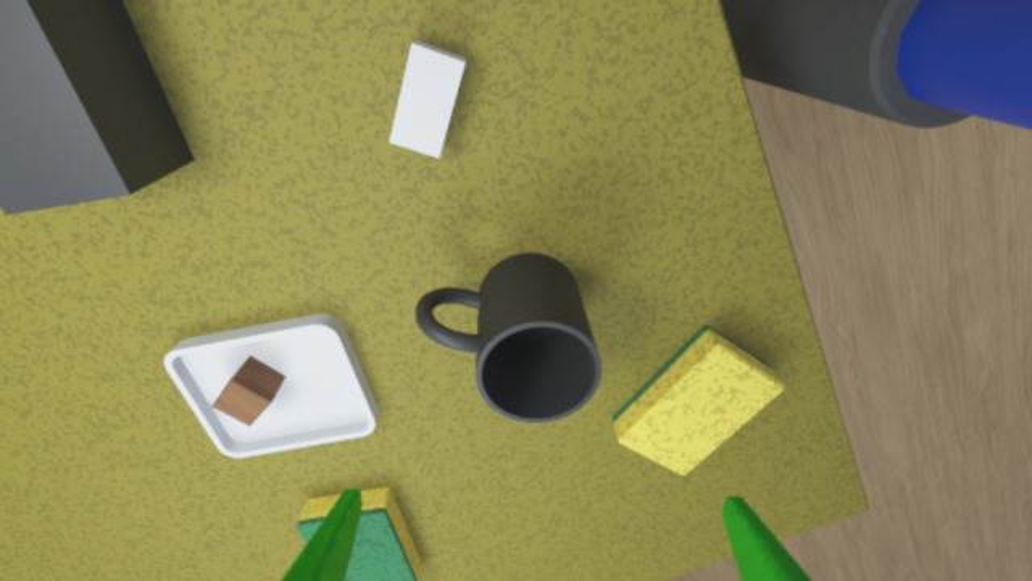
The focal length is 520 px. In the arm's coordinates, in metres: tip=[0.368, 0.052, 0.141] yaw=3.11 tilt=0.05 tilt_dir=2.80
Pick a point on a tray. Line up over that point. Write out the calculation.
Tray: at (305, 397)
Where the gripper would land: (512, 214)
Offset right in the picture ≈ -0.145 m
Offset up in the picture ≈ -0.138 m
Picture right, in the arm's axes = (cos(yaw), sin(yaw)) = (cos(3.11), sin(3.11)) = (-1.000, 0.032)
Picture up, in the arm's axes = (-sin(yaw), cos(yaw)) = (-0.032, -1.000)
Move = offset right × picture right + offset up × picture up = -0.145 × (-1.000, 0.032) + (-0.138) × (-0.032, -1.000) = (0.149, 0.133) m
Goal = tip + move = (0.368, 0.052) + (0.149, 0.133) = (0.517, 0.185) m
Distance to move = √(0.149² + 0.133²) = 0.200 m
Lined up before the move (within 0.02 m)? 0.200 ≥ 0.02, so no
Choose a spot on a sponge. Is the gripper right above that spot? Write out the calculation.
Sponge: at (695, 401)
Where the gripper would land: (512, 214)
Offset right in the picture ≈ 0.127 m
Offset up in the picture ≈ -0.124 m
Picture right, in the arm's axes = (cos(yaw), sin(yaw)) = (cos(3.11), sin(3.11)) = (-1.000, 0.032)
Picture up, in the arm's axes = (-sin(yaw), cos(yaw)) = (-0.032, -1.000)
Move = offset right × picture right + offset up × picture up = 0.127 × (-1.000, 0.032) + (-0.124) × (-0.032, -1.000) = (-0.123, 0.128) m
Goal = tip + move = (0.368, 0.052) + (-0.123, 0.128) = (0.245, 0.180) m
Distance to move = √((-0.123)² + 0.128²) = 0.178 m
Lined up (within 0.02 m)? 0.178 ≥ 0.02, so no
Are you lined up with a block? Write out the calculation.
Block: at (426, 99)
Where the gripper would land: (512, 214)
Offset right in the picture ≈ -0.046 m
Offset up in the picture ≈ 0.068 m
Picture right, in the arm's axes = (cos(yaw), sin(yaw)) = (cos(3.11), sin(3.11)) = (-1.000, 0.032)
Picture up, in the arm's axes = (-sin(yaw), cos(yaw)) = (-0.032, -1.000)
Move = offset right × picture right + offset up × picture up = -0.046 × (-1.000, 0.032) + 0.068 × (-0.032, -1.000) = (0.044, -0.069) m
Goal = tip + move = (0.368, 0.052) + (0.044, -0.069) = (0.412, -0.017) m
Distance to move = √(0.044² + (-0.069)²) = 0.082 m
Lined up (within 0.02 m)? 0.082 ≥ 0.02, so no
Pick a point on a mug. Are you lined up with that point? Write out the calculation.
Mug: at (529, 357)
Where the gripper would land: (512, 214)
Offset right in the picture ≈ 0.012 m
Offset up in the picture ≈ -0.089 m
Picture right, in the arm's axes = (cos(yaw), sin(yaw)) = (cos(3.11), sin(3.11)) = (-1.000, 0.032)
Picture up, in the arm's axes = (-sin(yaw), cos(yaw)) = (-0.032, -1.000)
Move = offset right × picture right + offset up × picture up = 0.012 × (-1.000, 0.032) + (-0.089) × (-0.032, -1.000) = (-0.009, 0.089) m
Goal = tip + move = (0.368, 0.052) + (-0.009, 0.089) = (0.359, 0.141) m
Distance to move = √((-0.009)² + 0.089²) = 0.089 m
Lined up (within 0.02 m)? 0.089 ≥ 0.02, so no
